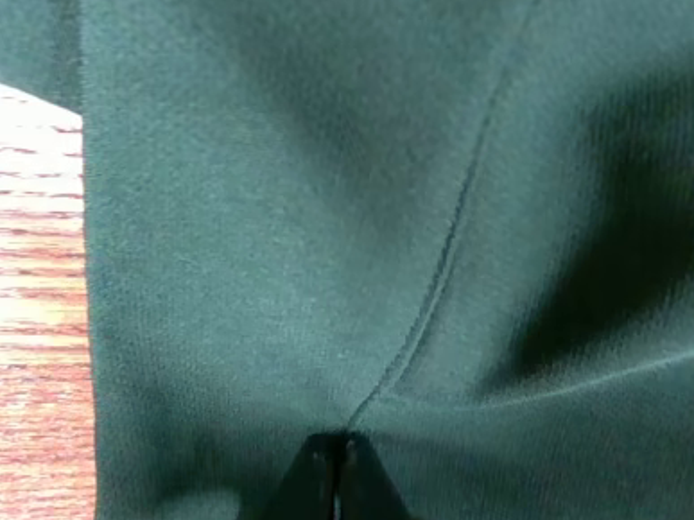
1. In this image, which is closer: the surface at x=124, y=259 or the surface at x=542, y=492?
The surface at x=124, y=259.
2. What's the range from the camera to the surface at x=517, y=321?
92 millimeters.
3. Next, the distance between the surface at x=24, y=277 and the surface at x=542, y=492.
95 millimeters.
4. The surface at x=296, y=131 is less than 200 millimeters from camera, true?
Yep.
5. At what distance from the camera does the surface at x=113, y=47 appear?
73 millimeters.
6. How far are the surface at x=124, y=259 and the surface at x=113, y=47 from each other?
29 millimeters.
